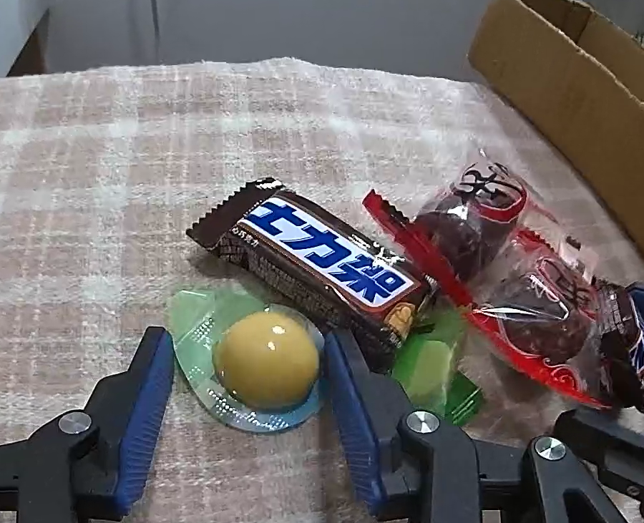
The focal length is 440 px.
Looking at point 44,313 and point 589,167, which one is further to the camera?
point 589,167

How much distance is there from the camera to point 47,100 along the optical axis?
0.508 feet

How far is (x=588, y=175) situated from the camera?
0.213 meters

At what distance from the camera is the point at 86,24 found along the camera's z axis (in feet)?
1.557

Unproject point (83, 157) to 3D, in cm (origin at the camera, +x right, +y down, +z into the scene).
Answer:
(-8.9, -3.8, 14.4)

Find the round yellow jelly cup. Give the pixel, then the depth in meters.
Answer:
(267, 359), 0.106 meters

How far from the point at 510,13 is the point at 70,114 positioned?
0.787 feet

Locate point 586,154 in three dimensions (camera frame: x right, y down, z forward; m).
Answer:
(0.150, -0.054, 0.209)

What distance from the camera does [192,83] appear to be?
0.179 m

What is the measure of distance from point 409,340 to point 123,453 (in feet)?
0.266

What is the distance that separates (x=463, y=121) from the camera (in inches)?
8.56

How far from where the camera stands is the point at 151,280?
12.6 centimetres

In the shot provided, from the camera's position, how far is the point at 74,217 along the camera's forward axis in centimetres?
13.0

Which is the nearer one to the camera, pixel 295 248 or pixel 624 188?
pixel 295 248

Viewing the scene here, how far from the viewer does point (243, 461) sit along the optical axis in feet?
0.340

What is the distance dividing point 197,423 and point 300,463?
0.029 m

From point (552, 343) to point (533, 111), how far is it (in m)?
0.172
